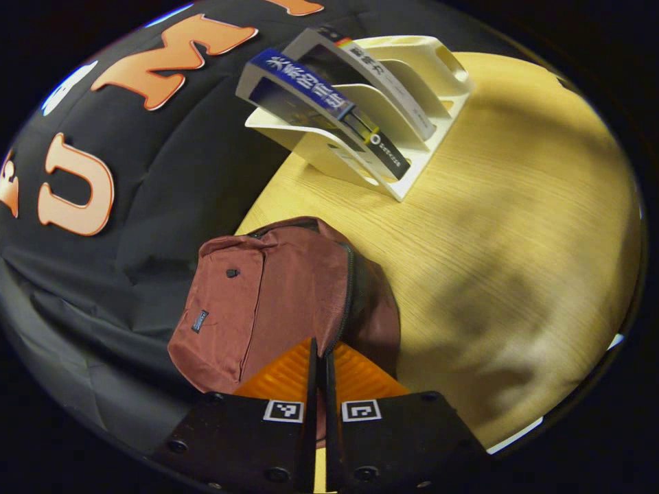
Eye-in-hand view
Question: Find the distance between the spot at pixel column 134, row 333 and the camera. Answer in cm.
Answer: 40.5 centimeters

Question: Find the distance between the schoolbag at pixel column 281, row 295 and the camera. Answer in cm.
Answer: 22.8 centimeters

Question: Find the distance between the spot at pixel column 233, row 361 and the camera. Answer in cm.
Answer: 22.4 centimeters

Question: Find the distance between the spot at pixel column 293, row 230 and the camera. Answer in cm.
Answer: 25.0 centimeters

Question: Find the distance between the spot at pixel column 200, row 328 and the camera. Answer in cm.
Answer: 27.7 centimeters

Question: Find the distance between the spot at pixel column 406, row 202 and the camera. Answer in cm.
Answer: 25.4 centimeters

